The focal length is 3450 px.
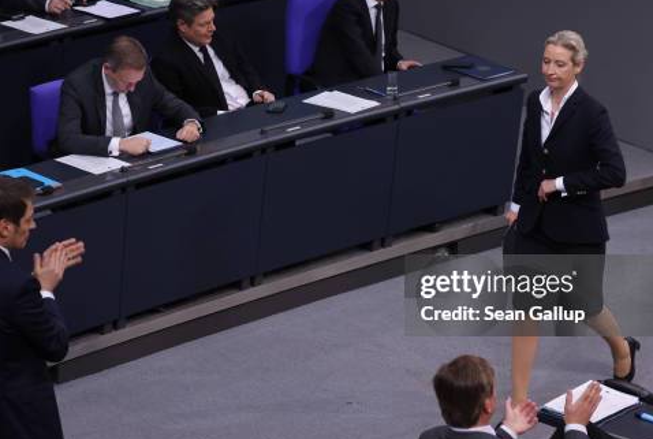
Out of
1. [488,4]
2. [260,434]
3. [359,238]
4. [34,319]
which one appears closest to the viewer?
[34,319]

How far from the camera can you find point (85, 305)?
43.2ft

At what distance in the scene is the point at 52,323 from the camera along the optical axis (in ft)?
31.0

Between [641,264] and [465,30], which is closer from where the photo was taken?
[641,264]

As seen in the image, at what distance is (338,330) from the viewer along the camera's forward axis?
14159 millimetres

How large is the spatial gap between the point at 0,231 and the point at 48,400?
1.95 feet

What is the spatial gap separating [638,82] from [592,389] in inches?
312

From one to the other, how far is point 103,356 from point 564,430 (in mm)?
4145

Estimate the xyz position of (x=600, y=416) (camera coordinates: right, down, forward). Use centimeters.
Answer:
(81, 58, 1020)

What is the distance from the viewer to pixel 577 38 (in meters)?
12.1

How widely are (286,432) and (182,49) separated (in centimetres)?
290

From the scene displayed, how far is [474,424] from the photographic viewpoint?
8.92 metres

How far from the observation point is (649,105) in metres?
17.3

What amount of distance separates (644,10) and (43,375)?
7.85 metres

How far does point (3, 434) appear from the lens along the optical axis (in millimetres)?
9668

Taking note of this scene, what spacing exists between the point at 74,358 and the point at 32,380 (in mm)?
3606

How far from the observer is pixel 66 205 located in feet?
42.4

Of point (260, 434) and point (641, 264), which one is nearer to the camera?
point (260, 434)

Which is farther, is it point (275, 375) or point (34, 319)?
point (275, 375)

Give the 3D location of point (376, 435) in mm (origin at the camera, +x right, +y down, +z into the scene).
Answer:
(182, 786, 12567)

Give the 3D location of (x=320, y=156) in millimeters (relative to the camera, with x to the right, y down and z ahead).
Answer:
(-26, -261, 14343)

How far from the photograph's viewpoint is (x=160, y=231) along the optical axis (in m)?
13.5

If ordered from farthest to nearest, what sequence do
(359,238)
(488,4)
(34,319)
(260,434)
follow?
1. (488,4)
2. (359,238)
3. (260,434)
4. (34,319)
